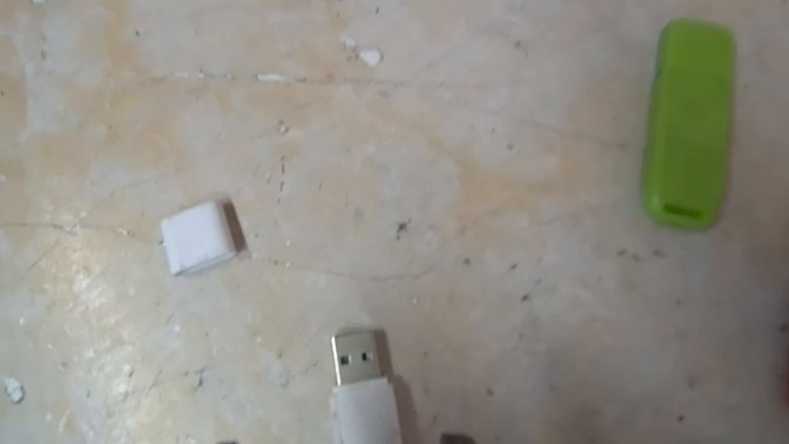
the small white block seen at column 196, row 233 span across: 2cm
